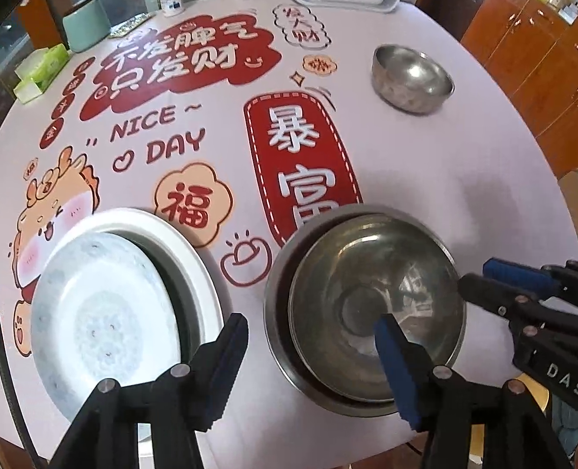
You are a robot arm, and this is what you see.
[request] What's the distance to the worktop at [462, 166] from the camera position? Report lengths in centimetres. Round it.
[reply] Maybe 28 cm.
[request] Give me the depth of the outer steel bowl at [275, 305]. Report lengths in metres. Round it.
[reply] Roughly 0.16 m.
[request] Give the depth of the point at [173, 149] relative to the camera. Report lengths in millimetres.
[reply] The camera is 264 mm from the point at [173, 149].
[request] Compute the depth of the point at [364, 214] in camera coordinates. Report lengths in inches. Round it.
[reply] 7 in.
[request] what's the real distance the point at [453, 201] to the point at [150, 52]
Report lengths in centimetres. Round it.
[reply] Around 52 cm, point to point.
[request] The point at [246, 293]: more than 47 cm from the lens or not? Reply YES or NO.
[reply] NO
